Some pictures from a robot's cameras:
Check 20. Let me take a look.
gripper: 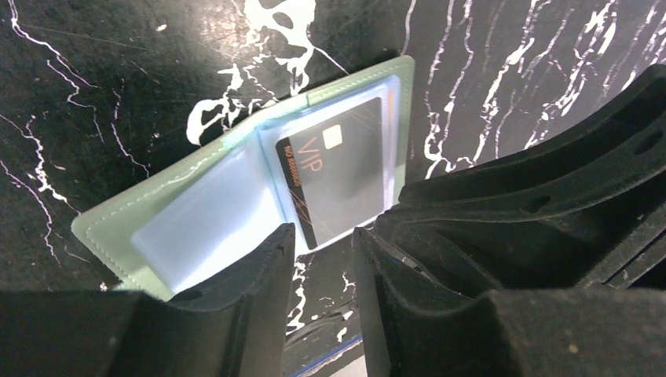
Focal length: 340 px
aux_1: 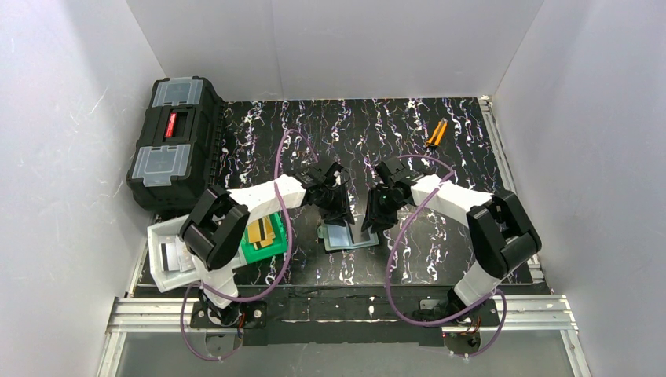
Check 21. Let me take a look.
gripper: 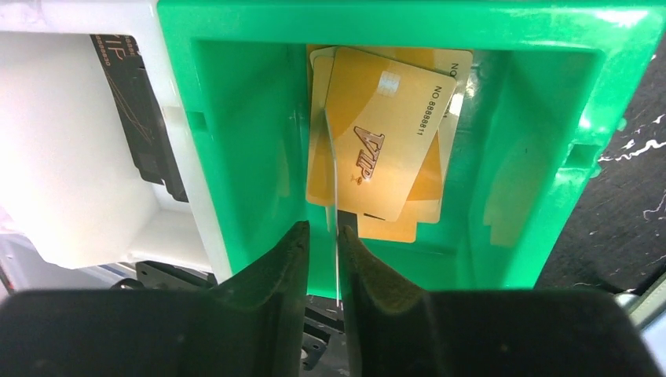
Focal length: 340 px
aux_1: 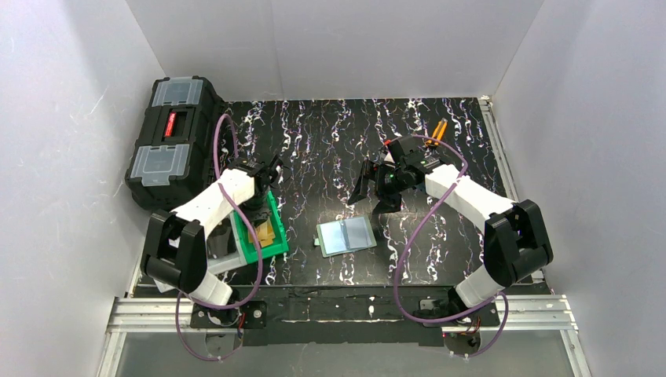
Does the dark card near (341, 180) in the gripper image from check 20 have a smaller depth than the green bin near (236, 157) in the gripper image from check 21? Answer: No
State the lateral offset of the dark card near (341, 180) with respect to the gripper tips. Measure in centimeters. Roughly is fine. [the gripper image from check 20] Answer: Right: 1cm
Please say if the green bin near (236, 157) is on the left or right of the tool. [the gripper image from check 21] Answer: Left
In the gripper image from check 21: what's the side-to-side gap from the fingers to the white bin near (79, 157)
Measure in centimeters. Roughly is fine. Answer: Left: 14cm
